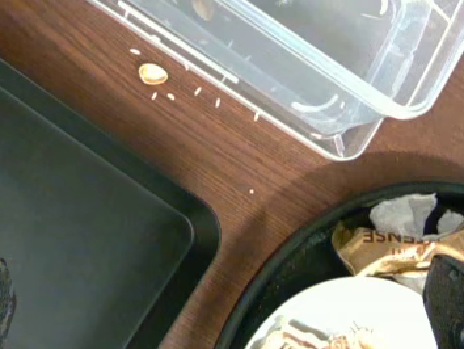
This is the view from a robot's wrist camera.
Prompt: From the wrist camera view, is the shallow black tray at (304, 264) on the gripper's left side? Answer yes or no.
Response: no

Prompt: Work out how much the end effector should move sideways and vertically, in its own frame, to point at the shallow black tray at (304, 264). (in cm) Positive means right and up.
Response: 5.8, -14.4

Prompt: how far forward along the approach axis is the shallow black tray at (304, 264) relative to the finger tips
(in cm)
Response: 15.6

